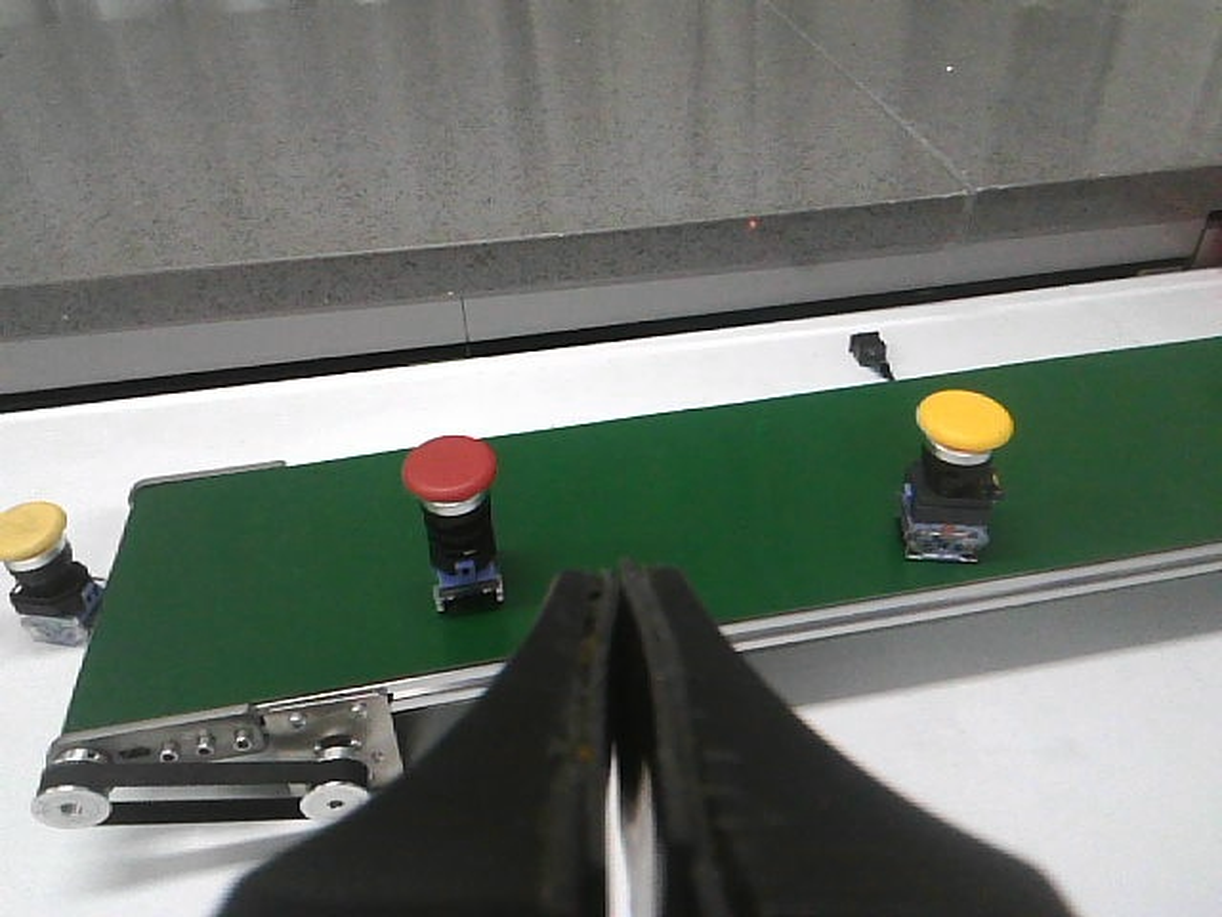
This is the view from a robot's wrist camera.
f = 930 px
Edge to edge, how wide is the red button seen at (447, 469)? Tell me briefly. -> Roughly 3.7 cm.
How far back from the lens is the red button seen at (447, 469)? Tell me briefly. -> Looks like 37.4 cm.
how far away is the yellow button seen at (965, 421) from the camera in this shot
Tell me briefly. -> The depth is 39.4 cm.
